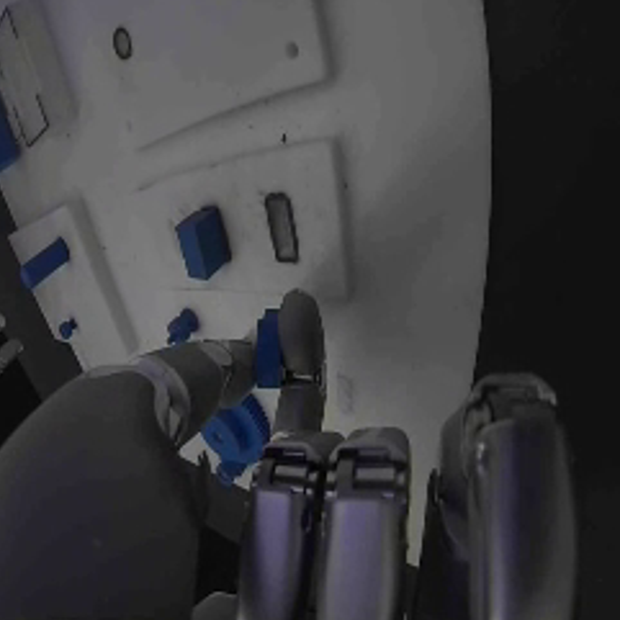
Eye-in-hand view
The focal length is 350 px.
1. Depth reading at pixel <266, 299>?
178 mm
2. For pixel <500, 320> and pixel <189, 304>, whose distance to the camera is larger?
pixel <189, 304>
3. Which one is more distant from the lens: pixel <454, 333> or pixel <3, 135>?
pixel <3, 135>
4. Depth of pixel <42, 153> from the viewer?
213 mm
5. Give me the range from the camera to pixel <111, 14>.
123 mm
